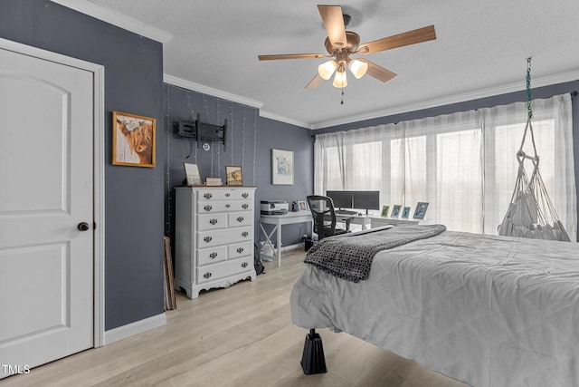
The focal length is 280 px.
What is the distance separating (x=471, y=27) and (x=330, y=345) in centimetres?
270

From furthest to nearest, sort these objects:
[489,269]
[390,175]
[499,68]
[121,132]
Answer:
[390,175] → [499,68] → [121,132] → [489,269]

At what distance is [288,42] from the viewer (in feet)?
8.20

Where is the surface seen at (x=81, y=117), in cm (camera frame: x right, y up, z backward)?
(-148, 54, -201)

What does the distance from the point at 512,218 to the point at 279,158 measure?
133 inches

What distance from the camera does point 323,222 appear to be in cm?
432

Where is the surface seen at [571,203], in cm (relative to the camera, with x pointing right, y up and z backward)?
(311, -11, -313)

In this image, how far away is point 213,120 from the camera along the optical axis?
388 cm

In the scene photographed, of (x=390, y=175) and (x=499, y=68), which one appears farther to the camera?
(x=390, y=175)

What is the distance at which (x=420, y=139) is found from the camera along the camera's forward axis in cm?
430

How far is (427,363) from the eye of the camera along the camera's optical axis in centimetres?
132

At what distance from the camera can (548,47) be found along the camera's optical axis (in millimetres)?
2564

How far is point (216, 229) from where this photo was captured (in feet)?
10.6

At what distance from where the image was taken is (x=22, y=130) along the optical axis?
1.80m

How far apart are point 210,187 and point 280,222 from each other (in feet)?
4.67

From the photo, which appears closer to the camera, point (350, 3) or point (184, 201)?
point (350, 3)

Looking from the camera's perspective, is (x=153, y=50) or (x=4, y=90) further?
(x=153, y=50)

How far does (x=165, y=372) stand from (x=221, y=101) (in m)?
3.25

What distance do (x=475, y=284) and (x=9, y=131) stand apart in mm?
2714

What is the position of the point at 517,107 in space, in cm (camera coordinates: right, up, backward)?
(279, 105, -347)

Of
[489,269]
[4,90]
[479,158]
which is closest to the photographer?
[489,269]

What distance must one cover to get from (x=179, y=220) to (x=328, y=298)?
7.28 ft

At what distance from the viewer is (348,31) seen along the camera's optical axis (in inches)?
87.5
